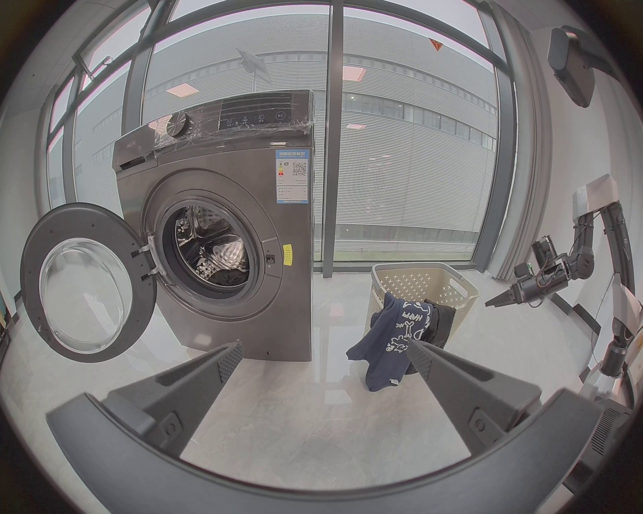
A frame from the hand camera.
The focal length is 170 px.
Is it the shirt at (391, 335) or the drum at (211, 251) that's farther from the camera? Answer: drum
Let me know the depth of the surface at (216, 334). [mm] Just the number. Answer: 540
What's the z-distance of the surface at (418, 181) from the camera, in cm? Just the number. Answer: 107.7
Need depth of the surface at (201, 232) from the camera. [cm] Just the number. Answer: 68.2
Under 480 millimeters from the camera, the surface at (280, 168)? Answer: Yes.
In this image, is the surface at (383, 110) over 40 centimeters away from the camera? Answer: Yes.
